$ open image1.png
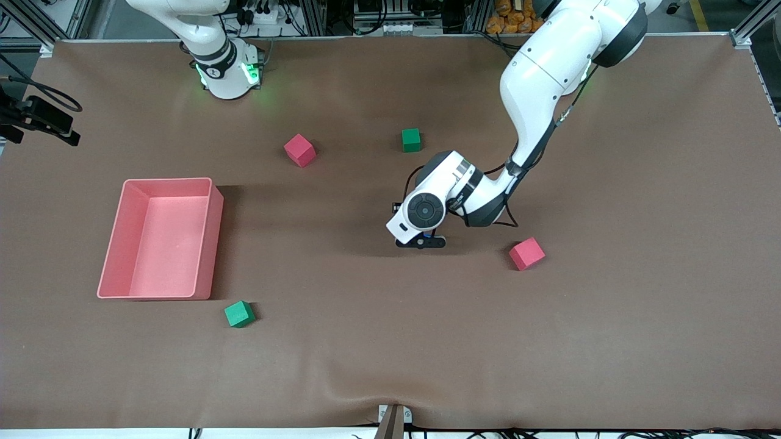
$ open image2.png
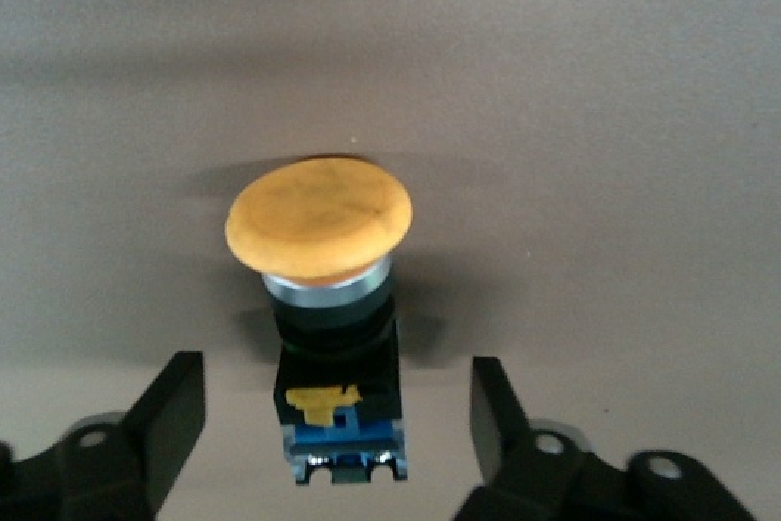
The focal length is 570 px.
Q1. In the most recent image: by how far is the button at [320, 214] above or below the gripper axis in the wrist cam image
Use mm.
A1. 60 mm up

